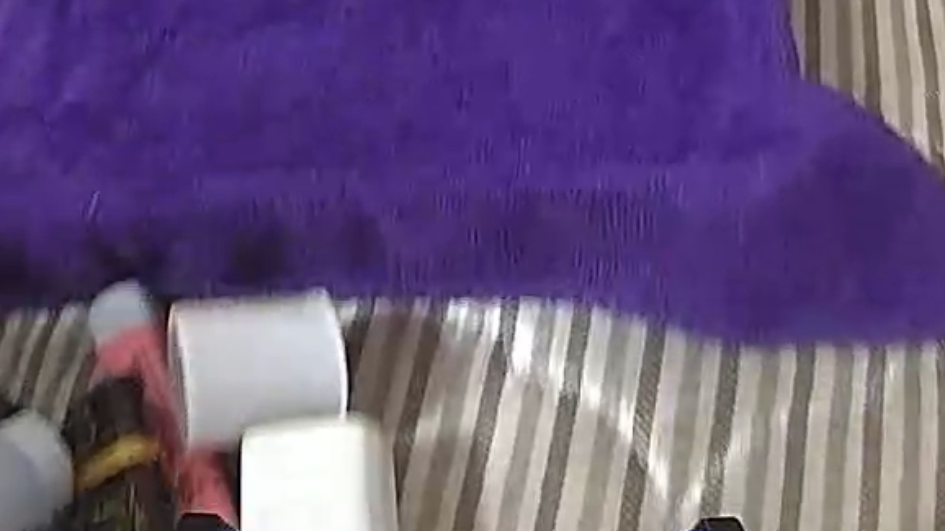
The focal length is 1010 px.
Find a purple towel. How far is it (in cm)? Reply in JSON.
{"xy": [244, 51], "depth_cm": 26.4}
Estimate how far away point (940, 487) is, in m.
0.182
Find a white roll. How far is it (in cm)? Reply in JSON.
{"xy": [254, 360], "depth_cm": 18.7}
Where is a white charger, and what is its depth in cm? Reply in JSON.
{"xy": [317, 486], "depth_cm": 17.7}
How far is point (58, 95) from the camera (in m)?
0.267
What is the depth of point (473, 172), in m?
0.190
